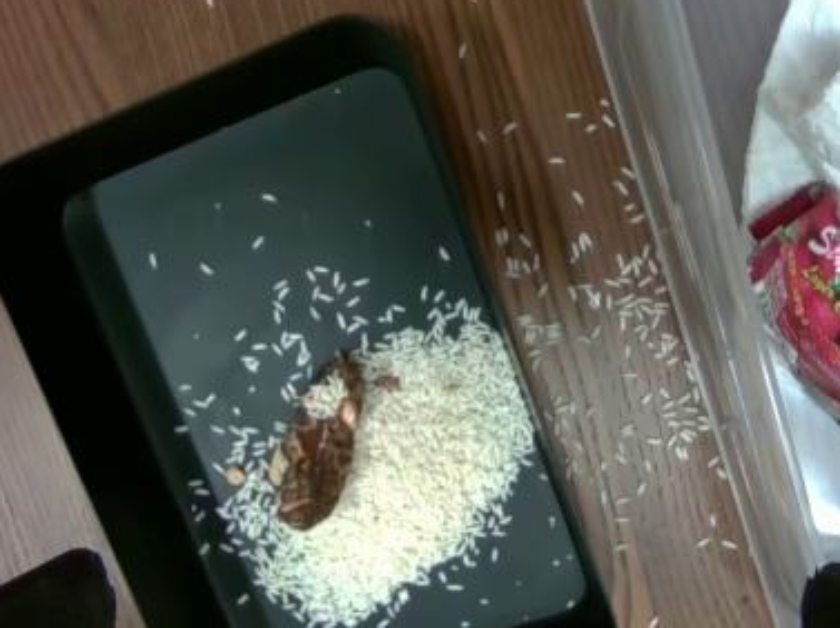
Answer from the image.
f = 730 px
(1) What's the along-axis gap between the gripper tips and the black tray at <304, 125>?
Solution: 23.3 cm
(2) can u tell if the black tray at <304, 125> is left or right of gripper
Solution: left
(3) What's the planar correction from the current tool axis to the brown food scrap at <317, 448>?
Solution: left 5.9 cm and down 9.8 cm
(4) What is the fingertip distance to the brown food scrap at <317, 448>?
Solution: 20.8 cm
